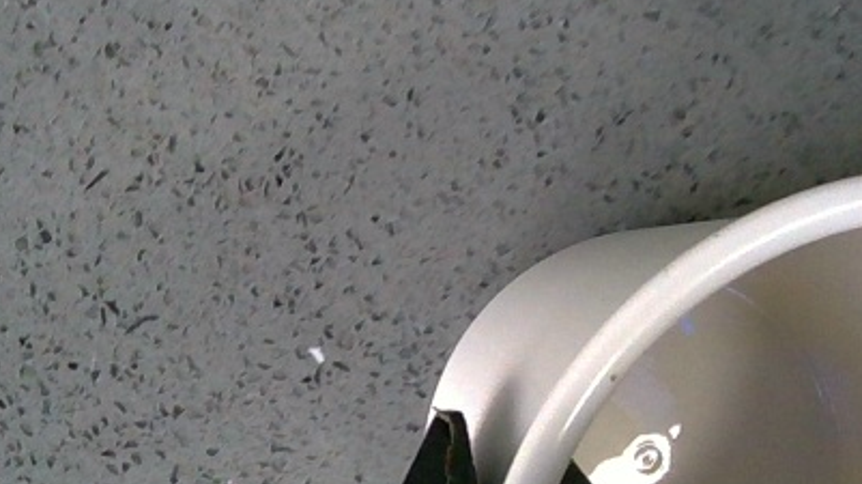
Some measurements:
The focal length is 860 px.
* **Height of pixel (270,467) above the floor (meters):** 0.000
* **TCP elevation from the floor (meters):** 0.075
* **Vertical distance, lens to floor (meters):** 0.177
